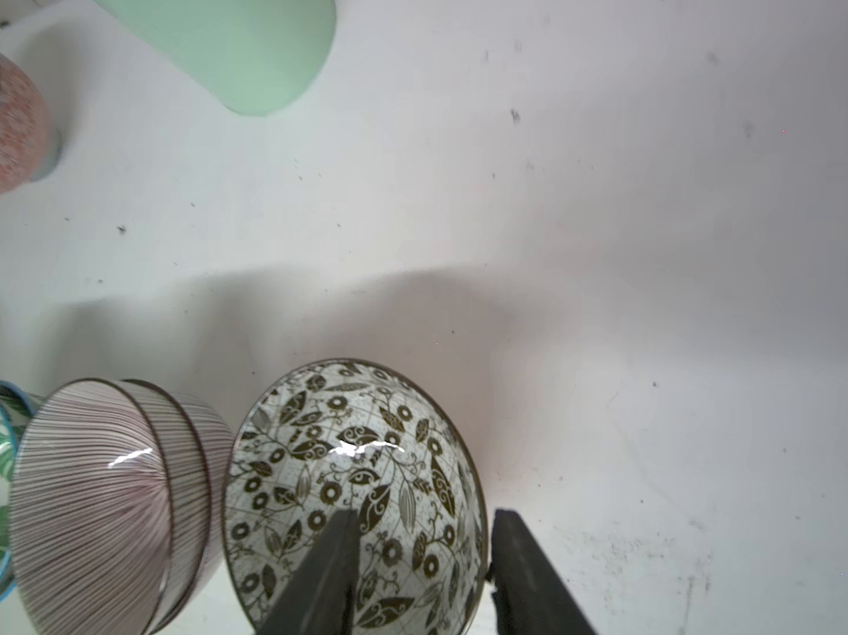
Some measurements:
fingertips to the single black-and-white floral bowl at (351, 475) along approach axis (inches):
2.9
the single black-and-white floral bowl at (351, 475) lateral side:
left
